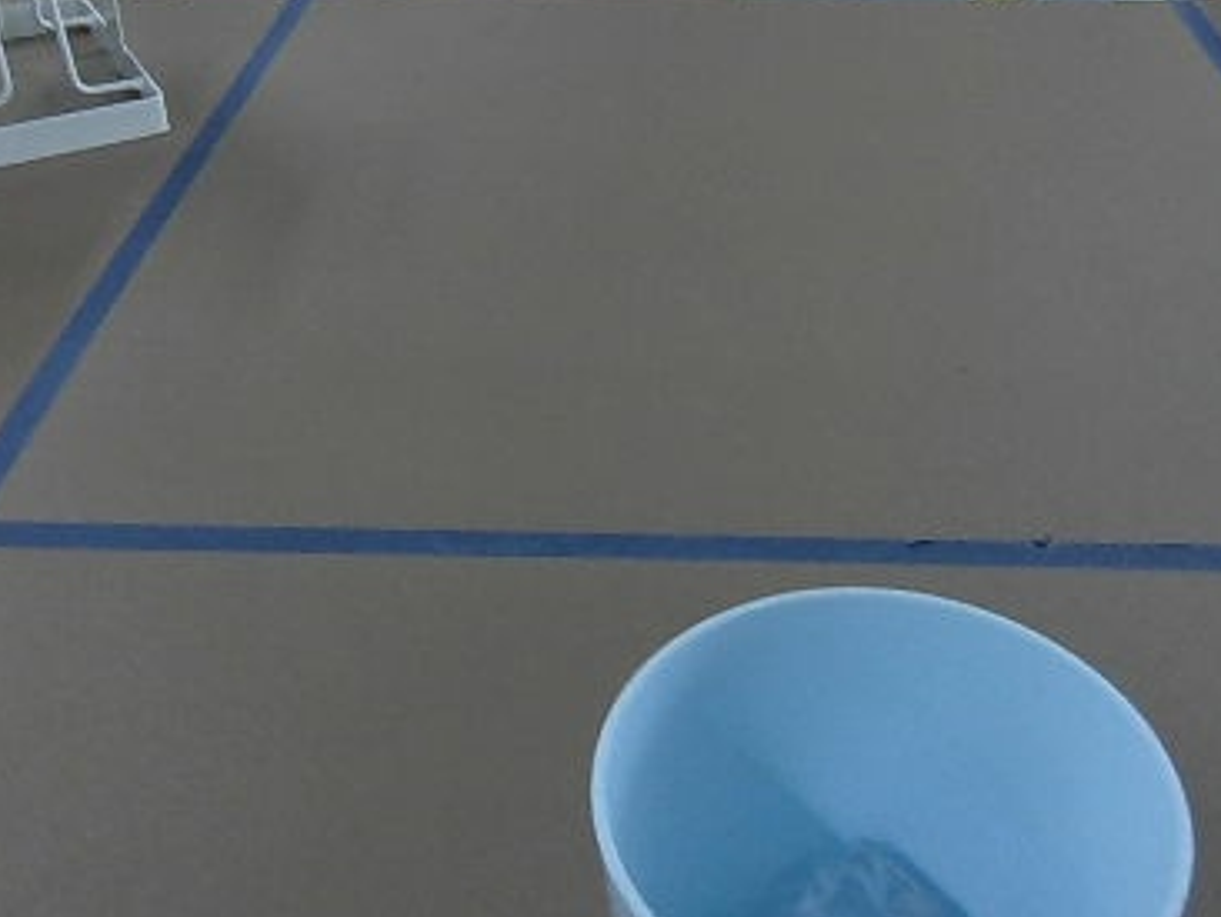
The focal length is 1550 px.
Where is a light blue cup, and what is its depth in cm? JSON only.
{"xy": [922, 725], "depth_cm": 23.7}
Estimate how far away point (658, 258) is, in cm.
49.9
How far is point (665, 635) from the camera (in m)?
0.350
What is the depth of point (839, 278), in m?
0.487
